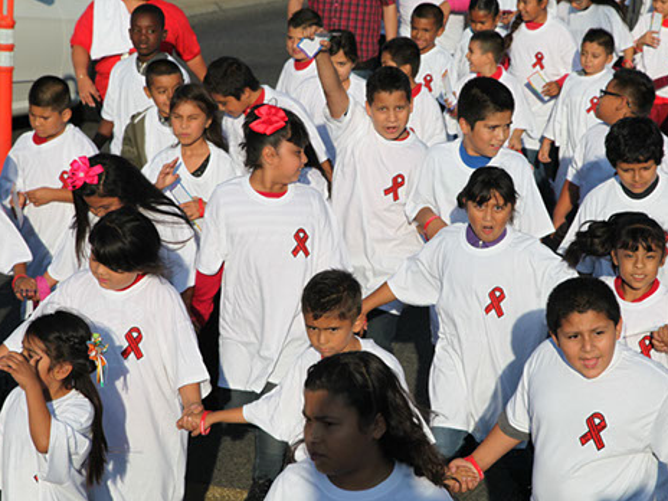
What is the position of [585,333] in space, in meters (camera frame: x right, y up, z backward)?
(0.96, -0.32, -4.48)

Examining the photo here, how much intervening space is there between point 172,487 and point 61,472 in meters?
0.83

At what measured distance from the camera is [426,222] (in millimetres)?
6652

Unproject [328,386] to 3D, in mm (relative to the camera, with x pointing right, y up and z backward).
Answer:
(-15, -415, -3612)

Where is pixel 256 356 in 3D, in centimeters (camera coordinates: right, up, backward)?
(-40, -55, -611)

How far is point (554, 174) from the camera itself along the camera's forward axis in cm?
1024

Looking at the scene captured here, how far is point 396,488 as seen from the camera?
3599 mm

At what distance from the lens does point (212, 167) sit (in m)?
6.84

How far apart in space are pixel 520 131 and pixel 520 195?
2.04 meters

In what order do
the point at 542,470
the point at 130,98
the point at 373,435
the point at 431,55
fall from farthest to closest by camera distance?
the point at 431,55 > the point at 130,98 > the point at 542,470 > the point at 373,435

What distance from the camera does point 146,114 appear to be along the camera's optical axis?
24.7ft

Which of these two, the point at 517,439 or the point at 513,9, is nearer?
the point at 517,439

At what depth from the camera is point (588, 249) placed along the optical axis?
579 cm

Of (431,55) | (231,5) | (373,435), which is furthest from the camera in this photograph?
(231,5)

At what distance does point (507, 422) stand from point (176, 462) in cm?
151

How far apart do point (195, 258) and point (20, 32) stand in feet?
18.7

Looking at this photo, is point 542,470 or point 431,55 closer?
point 542,470

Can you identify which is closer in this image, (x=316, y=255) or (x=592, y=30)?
(x=316, y=255)

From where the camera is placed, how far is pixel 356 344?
4867 millimetres

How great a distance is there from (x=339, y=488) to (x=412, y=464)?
25cm

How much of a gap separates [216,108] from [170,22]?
216 centimetres

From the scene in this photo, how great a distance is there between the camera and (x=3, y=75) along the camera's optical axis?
8005mm

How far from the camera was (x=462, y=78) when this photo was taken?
9.37 meters
